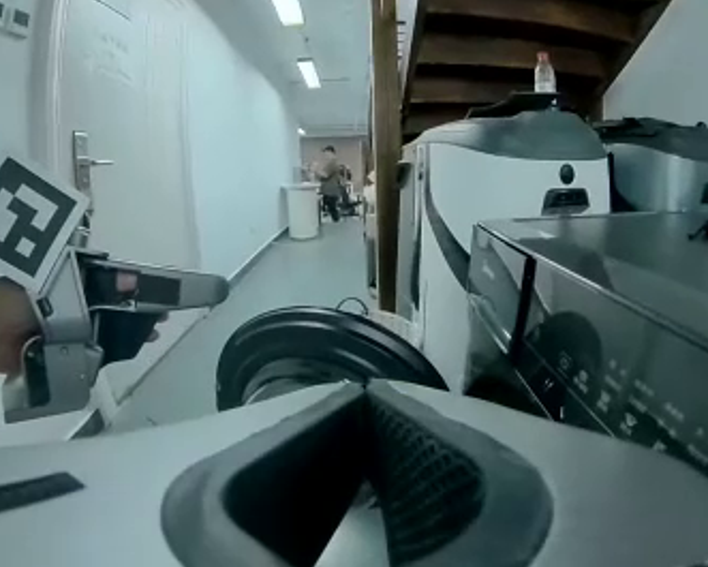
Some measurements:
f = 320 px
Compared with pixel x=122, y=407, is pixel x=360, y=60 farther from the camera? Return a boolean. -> true
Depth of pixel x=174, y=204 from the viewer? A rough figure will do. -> 6ft
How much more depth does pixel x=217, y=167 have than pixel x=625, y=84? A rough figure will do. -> 4ft
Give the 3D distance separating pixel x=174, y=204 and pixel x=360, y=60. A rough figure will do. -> 10ft
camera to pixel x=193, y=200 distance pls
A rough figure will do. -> 6ft
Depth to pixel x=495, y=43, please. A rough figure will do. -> 4ft
